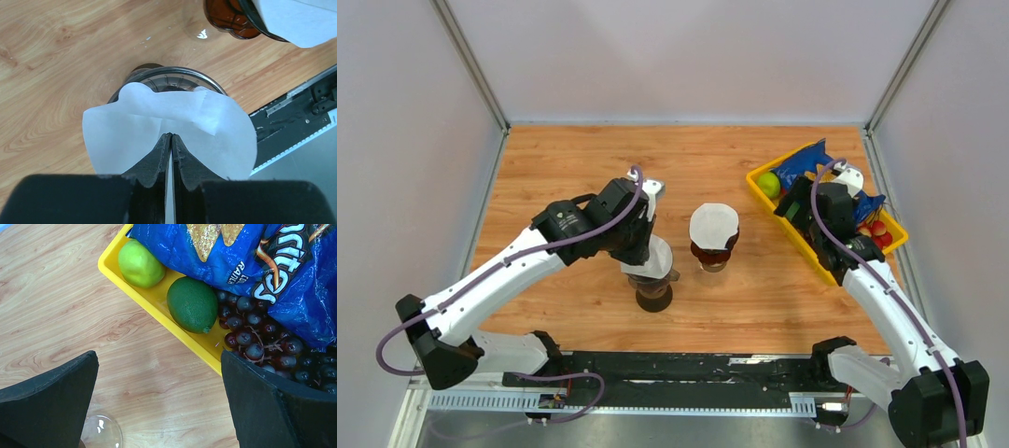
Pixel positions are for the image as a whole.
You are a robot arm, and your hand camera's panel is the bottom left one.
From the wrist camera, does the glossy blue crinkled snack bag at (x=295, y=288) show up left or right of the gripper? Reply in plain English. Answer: For the glossy blue crinkled snack bag at (x=295, y=288), it's right.
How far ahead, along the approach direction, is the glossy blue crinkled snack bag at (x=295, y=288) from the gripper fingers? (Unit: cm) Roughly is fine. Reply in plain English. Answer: 9 centimeters along the approach axis.
